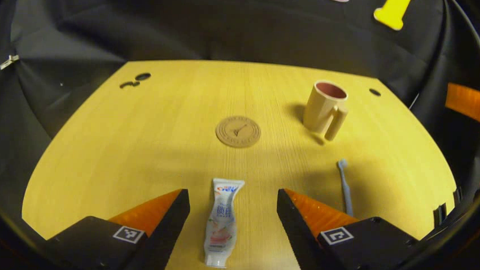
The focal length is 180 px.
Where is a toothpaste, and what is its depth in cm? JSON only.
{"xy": [222, 222], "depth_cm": 17.5}
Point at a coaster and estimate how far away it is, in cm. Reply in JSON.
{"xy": [238, 131], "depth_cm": 35.5}
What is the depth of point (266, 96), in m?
0.48
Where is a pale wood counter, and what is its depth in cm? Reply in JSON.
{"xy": [156, 131], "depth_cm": 33.7}
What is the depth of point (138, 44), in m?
0.54
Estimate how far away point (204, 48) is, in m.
0.58
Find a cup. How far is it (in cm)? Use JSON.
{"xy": [324, 108], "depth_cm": 31.5}
